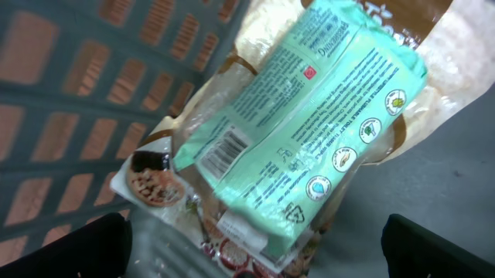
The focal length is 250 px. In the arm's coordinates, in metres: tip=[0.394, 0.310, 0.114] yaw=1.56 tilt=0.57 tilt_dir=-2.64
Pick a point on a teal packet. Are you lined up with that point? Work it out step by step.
Teal packet: at (274, 150)
Going straight down, the gripper lands at: (266, 208)
Error right in the image: about 0.004 m
Error up in the image: about 0.029 m
Image right, in the arm's axes = (cos(yaw), sin(yaw)) = (cos(1.56), sin(1.56)) = (0.011, 1.000)
Image up, in the arm's axes = (-sin(yaw), cos(yaw)) = (-1.000, 0.011)
Move = error right * image right + error up * image up = 0.004 * (0.011, 1.000) + 0.029 * (-1.000, 0.011) = (-0.029, 0.004) m
Goal = tip + move = (0.394, 0.310) + (-0.029, 0.004) = (0.365, 0.314) m
Length of the move = sqrt((-0.029)^2 + 0.004^2) = 0.029 m
Lined up (within 0.02 m)? 0.029 >= 0.02, so no
